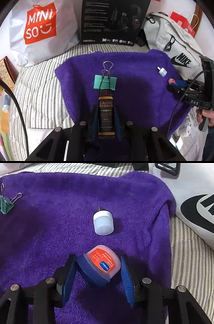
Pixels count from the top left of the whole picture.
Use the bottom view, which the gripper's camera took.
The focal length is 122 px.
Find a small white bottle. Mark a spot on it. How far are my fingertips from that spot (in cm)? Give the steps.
Where the fingertips would meet: pixel (99, 259), depth ~ 12.9 cm
Small white bottle: pixel (103, 223), depth ~ 13.6 cm
Forward = object depth - fingertip depth = 13.6 - 12.9 = 0.7 cm
Right of the fingertips ~ 0.4 cm
Down from the fingertips ~ -4.0 cm
Straight-line distance = sqrt(forward**2 + right**2 + down**2) = sqrt(0.7**2 + 0.4**2 + (-4.0)**2) = 4.1 cm
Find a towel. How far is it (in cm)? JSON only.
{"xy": [56, 230], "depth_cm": 15.5}
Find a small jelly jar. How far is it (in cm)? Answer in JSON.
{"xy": [101, 267], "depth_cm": 10.2}
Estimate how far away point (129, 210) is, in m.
0.163
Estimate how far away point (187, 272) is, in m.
0.120
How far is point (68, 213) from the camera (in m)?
0.169
